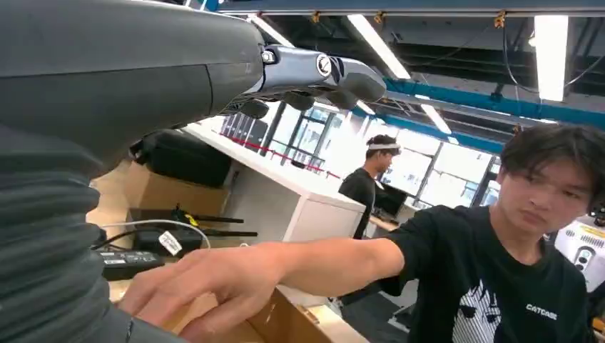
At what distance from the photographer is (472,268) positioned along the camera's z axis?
634 millimetres
